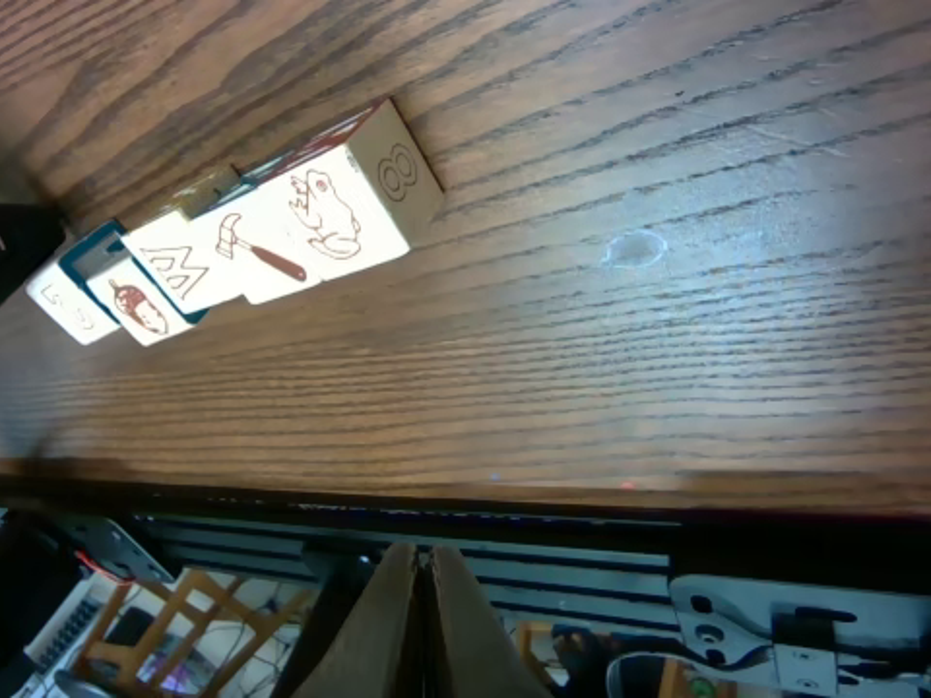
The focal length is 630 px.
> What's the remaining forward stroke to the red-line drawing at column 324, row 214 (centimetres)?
8.2 cm in the pointing direction.
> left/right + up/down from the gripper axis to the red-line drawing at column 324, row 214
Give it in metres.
It's 0.024 m left and 0.036 m up in the gripper's frame.
